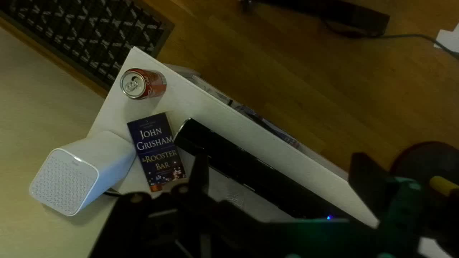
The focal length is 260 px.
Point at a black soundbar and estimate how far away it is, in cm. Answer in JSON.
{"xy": [196, 139], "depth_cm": 59.3}
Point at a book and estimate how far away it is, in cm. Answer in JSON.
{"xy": [150, 131], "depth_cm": 64.9}
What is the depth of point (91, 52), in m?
1.375
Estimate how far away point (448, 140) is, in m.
1.154
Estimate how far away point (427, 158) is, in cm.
115.2
